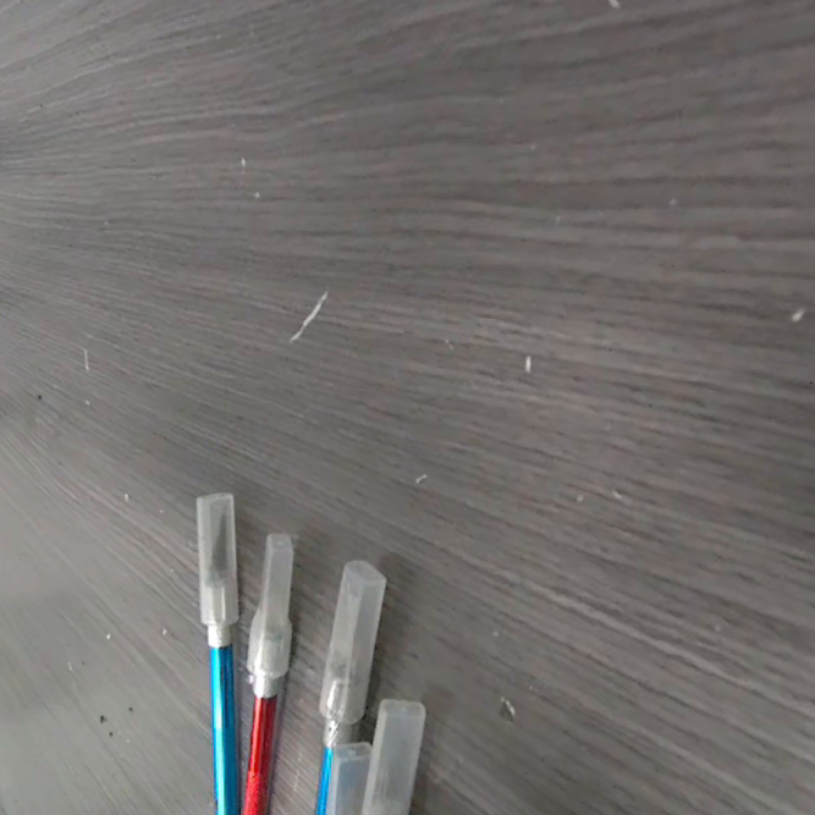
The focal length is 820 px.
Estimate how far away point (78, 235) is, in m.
0.365
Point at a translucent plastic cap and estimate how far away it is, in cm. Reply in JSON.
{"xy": [270, 624], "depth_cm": 24.0}
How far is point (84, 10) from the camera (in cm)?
33.7
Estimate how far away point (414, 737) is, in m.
0.199
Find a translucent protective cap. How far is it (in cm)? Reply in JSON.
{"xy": [214, 512], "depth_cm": 26.4}
